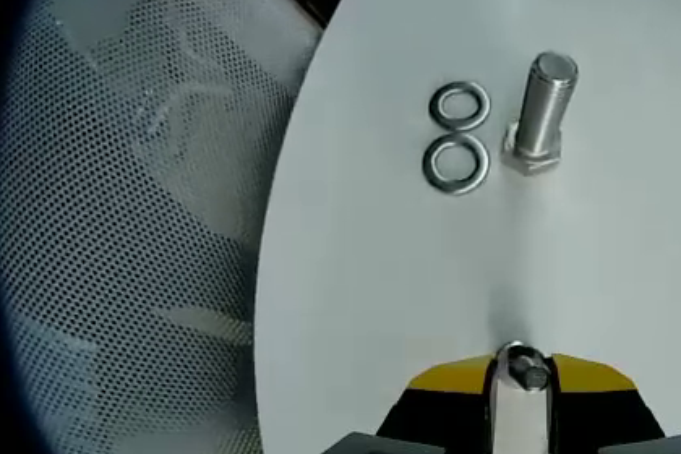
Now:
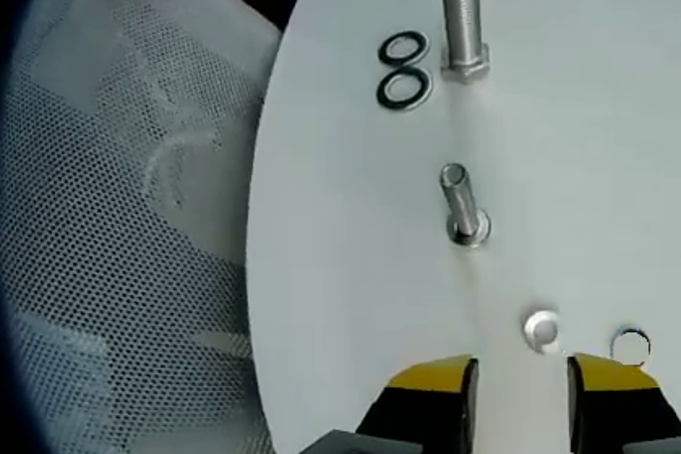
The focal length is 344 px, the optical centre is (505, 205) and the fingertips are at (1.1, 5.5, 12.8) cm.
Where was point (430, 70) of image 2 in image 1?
[488, 146]
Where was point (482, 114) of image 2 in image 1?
[542, 217]
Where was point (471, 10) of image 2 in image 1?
[558, 106]
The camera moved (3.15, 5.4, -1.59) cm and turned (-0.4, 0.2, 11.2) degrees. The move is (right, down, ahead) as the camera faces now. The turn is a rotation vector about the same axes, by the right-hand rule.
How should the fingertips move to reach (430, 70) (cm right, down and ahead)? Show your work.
Same point in image 1: (488, 146)
Lens distortion: too large to triangulate
Depth ≈ 20.4 cm
Right of the camera ≈ -4.8 cm
Down from the camera ≈ -8.7 cm
From the fingertips = (right, down, depth) - fingertips = (-4.8, -8.7, 20.4) - (1.1, 5.5, 12.8) = (-5.9, -14.2, 7.6) cm
Between the fingers? no
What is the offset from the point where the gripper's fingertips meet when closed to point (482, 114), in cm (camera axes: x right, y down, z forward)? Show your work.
Same point in image 1: (542, 217)
Lens distortion: small
Without the rotation = (542, 217) rotated by (0.4, -0.2, -11.2) degrees = (542, 207)
Shift in y = 207 - 114 = 93 px
Pixels from centre = 207 - 205 = 2 px
Depth = (focal length · move down - pixels from centre · move ahead) / shift = (344 · 5.4 - 2 · (-1.59)) / 93 = (1857.6 - (-3.18)) / 93 = 1860.78 / 93 = 20.0 cm
Right of the camera ≈ -1.4 cm
Down from the camera ≈ -5.5 cm
From the fingertips = (right, down, depth) - fingertips = (-1.4, -5.5, 20.0) - (1.1, 5.5, 12.8) = (-2.5, -11.0, 7.2) cm
Between the fingers? no
